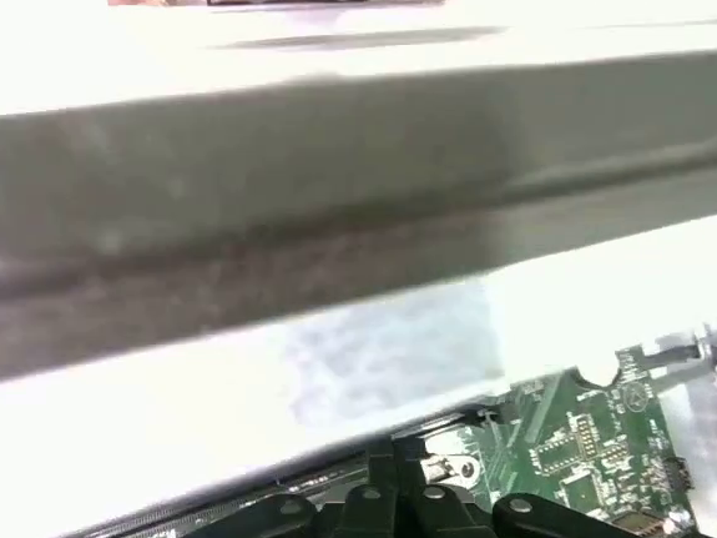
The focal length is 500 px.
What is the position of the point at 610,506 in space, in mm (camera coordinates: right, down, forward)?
(101, 95, 195)

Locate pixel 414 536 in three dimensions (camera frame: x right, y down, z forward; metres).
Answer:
(0.012, 0.057, 0.104)

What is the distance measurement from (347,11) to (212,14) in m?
0.06

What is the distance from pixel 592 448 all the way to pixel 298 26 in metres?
0.22

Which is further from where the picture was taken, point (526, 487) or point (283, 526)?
point (526, 487)

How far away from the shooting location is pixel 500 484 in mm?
183

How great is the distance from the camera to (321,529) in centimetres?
10.3

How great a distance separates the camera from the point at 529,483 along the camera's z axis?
0.19 m

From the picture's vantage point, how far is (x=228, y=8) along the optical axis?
0.21m

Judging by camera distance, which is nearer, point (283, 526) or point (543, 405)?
point (283, 526)

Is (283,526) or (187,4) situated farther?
(187,4)

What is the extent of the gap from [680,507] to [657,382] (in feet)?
0.18

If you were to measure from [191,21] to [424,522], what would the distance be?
8.02 inches

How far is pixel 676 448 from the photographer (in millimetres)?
224

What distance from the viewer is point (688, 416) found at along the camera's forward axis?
0.755ft

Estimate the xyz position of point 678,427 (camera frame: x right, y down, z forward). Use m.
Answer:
(0.150, 0.074, 0.227)

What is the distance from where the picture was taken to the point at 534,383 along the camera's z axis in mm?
195

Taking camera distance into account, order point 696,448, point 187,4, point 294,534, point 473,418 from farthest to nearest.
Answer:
point 696,448, point 187,4, point 473,418, point 294,534

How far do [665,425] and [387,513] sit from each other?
167mm

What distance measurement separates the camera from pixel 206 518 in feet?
0.50

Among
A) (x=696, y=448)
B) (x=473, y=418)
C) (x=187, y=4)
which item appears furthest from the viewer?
(x=696, y=448)

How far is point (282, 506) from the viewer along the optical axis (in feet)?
0.35

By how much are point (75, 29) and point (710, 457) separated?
0.33 m
